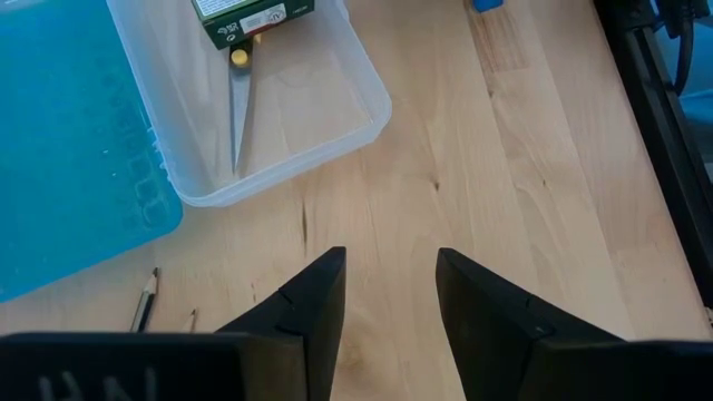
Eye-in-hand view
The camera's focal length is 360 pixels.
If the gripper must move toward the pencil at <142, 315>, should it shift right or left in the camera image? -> Left
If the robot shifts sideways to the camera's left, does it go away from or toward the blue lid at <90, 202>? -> Toward
